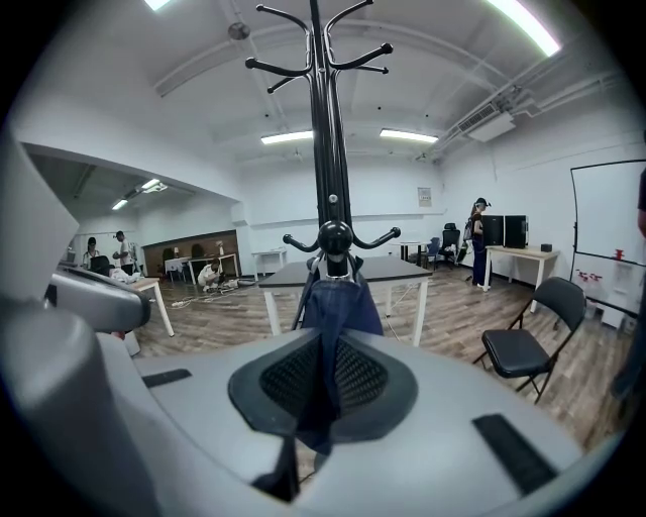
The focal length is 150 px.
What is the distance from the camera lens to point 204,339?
4.517 ft

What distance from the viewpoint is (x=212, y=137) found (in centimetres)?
232.3

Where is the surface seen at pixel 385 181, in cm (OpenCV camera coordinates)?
(157.9, -197.5, 366.9)

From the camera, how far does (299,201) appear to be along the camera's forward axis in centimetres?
374.2

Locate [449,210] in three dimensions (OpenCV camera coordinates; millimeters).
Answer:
(3510, -1272, 3521)

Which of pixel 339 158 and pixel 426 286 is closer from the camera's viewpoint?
pixel 339 158

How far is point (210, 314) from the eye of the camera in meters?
1.97

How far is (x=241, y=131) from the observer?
95.20 inches

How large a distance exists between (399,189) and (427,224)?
1291 mm

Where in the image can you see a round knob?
(334, 237)

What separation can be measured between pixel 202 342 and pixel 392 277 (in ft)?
6.88

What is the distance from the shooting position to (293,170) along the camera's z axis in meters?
3.61

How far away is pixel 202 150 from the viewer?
2.17 meters

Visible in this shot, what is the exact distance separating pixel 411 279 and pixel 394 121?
3.44 meters

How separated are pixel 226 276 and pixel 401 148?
19.568 feet

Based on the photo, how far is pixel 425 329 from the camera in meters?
1.37

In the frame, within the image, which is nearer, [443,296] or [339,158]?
[339,158]

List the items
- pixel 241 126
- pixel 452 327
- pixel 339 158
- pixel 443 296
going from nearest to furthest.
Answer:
1. pixel 339 158
2. pixel 452 327
3. pixel 443 296
4. pixel 241 126
